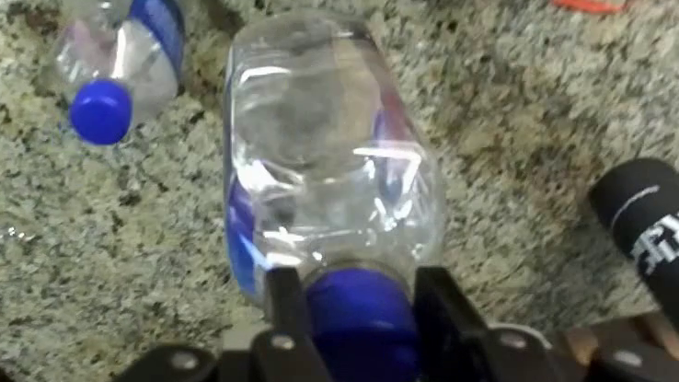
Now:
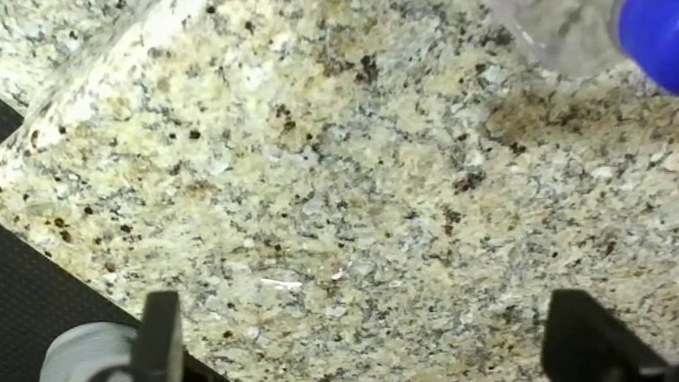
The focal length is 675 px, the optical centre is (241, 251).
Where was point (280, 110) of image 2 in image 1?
[2, 107]
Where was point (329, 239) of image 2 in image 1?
[28, 210]
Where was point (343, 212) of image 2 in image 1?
[40, 193]
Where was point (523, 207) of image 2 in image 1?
[166, 230]
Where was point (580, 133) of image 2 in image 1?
[203, 190]
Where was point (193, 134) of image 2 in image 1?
out of view
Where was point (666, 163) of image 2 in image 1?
hidden
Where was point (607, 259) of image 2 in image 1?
[224, 286]
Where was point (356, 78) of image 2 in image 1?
[56, 104]
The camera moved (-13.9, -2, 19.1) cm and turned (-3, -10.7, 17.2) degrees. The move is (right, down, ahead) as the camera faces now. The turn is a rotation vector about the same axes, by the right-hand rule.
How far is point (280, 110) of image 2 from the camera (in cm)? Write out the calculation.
Match in image 1: (2, 107)
Lens distortion: small
With the camera's turn undone = (2, 107) rotated by (3, 10.7, -17.2) degrees = (98, 134)
Shift in x = 98 - 280 = -182 px
Pixels from centre = 98 - 241 = -143 px
Depth = (focal length * move right - pixels from centre * move ahead) / shift = (675 * (-13.9) - (-143) * 19.1) / (-182) = (-9382.5 - (-2731.3)) / (-182) = -6651.2 / (-182) = 36.5 cm
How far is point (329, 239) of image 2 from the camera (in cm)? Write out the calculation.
Match in image 1: (28, 210)
Lens distortion: small
With the camera's turn undone = (28, 210) rotated by (3, 10.7, -17.2) degrees = (151, 221)
Shift in x = 151 - 329 = -178 px
Pixels from centre = 151 - 241 = -90 px
Depth = (focal length * move right - pixels from centre * move ahead) / shift = (675 * (-13.9) - (-90) * 19.1) / (-178) = (-9382.5 - (-1719)) / (-178) = -7663.5 / (-178) = 43.1 cm
